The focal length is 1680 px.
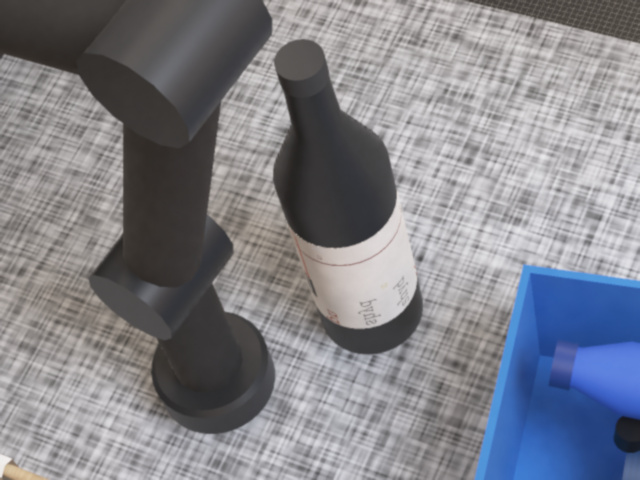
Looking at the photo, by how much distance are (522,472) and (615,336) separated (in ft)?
0.37

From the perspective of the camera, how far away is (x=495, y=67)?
132.5 centimetres

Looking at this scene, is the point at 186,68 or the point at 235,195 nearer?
the point at 186,68

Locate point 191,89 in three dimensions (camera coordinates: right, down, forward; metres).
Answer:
(-0.059, -0.069, 0.768)

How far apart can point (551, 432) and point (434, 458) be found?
0.270 ft

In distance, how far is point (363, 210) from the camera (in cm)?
105.7

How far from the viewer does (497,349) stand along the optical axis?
3.925ft

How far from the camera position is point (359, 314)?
1160 mm

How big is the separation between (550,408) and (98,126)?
17.49 inches

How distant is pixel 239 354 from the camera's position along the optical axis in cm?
117.7

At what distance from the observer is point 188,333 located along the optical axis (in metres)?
1.11

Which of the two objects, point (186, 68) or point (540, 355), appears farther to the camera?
point (540, 355)

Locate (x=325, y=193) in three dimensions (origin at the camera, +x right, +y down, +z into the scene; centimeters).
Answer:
(0.3, -2.9, 104.4)

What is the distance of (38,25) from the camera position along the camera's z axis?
2.686 ft

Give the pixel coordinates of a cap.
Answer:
(627, 434)

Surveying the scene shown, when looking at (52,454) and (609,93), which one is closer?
(52,454)

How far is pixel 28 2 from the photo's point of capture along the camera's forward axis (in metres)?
0.82

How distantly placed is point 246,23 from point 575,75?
0.57 metres
